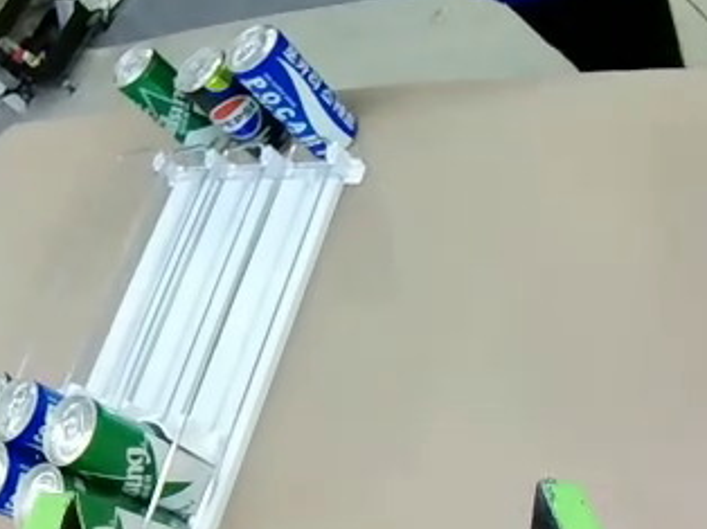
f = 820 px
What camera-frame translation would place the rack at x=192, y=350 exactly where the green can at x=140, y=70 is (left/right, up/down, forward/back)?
Left by 5.7 centimeters / up by 25.4 centimeters / forward by 3.9 centimeters
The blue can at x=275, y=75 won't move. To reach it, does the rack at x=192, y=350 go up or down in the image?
Up
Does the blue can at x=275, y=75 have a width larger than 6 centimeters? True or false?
False
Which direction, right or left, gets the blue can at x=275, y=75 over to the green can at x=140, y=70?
Left
